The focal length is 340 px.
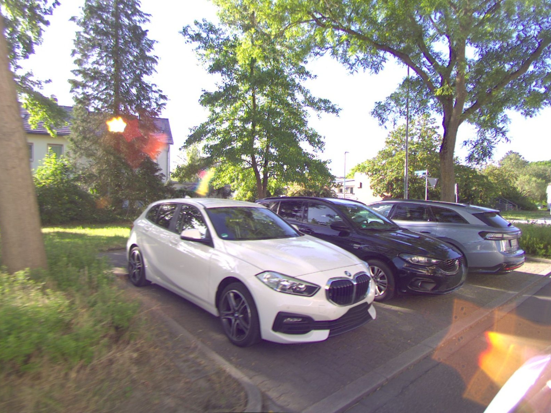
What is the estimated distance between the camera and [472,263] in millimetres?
6765

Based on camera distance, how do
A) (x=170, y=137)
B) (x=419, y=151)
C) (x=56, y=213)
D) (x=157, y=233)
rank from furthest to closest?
(x=419, y=151)
(x=170, y=137)
(x=56, y=213)
(x=157, y=233)

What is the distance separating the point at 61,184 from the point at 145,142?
20.0 feet

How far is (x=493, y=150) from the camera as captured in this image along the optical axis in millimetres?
12488

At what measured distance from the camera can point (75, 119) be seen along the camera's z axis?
17865 mm

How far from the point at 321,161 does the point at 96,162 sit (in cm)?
1204

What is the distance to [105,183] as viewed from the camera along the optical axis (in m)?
18.3

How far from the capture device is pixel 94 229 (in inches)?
506

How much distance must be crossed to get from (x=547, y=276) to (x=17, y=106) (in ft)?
32.5

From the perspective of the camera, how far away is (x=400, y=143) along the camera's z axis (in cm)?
3743

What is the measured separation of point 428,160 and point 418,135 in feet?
9.41

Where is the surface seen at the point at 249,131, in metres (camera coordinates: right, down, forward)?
(-1.35, -3.62, 17.07)

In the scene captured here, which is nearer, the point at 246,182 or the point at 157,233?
the point at 157,233

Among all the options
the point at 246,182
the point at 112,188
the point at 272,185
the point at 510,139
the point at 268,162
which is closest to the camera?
the point at 510,139

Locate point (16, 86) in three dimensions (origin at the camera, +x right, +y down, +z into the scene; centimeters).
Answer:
(-277, -123, 347)

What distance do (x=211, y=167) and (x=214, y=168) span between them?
3.69ft

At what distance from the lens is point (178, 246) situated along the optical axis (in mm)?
4413

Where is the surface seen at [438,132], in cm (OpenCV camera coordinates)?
(1776, -781, 3874)

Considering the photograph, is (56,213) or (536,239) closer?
(536,239)

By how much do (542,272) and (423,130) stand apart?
1355 inches

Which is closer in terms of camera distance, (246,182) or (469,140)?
(469,140)

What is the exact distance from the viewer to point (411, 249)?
203 inches

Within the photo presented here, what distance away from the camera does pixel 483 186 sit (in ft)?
124
